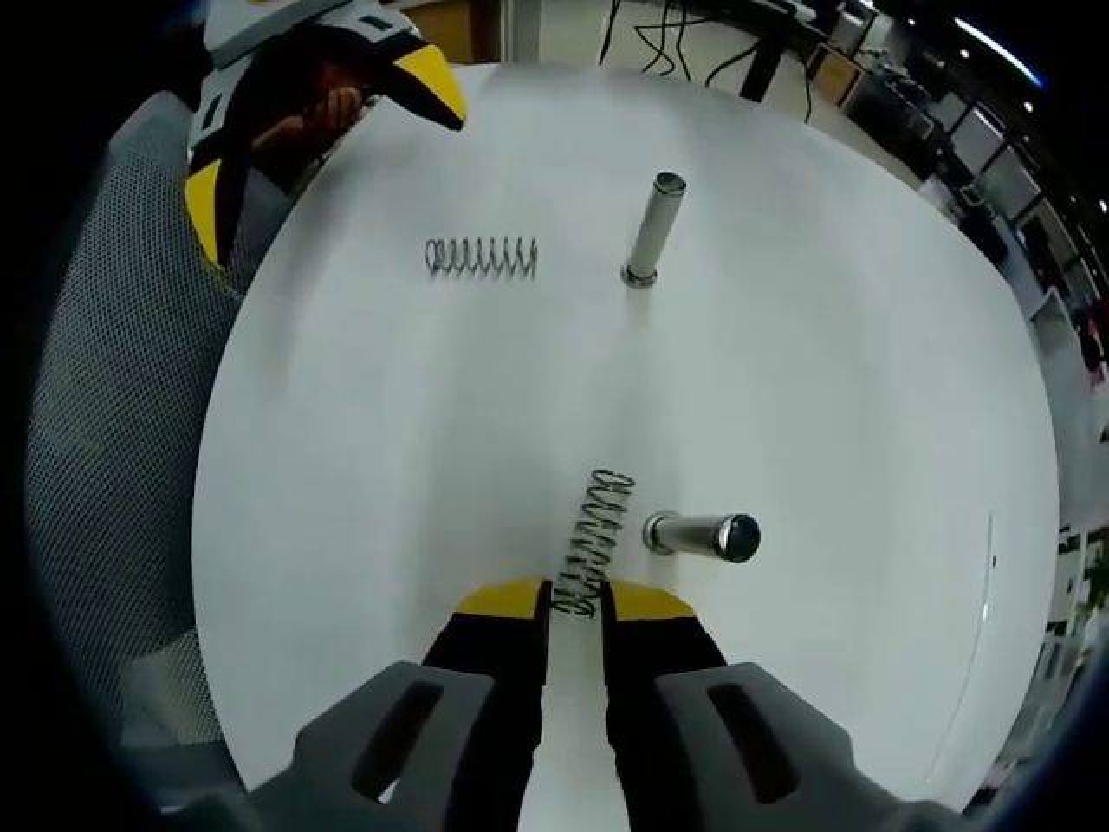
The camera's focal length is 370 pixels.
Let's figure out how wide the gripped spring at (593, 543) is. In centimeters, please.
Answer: approximately 1.7 centimeters
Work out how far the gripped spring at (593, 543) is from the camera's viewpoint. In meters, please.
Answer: approximately 0.128 meters
